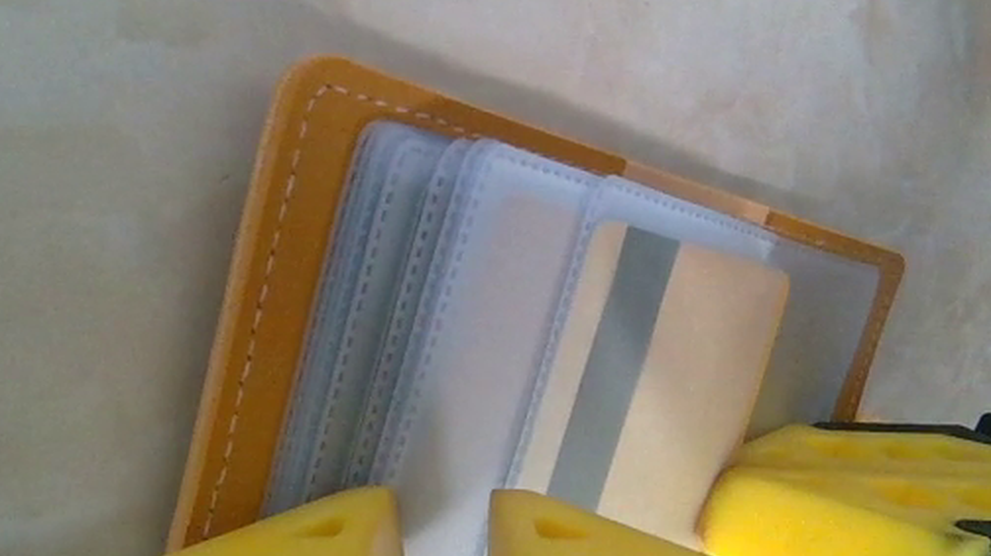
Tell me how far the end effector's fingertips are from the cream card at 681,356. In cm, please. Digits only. 5
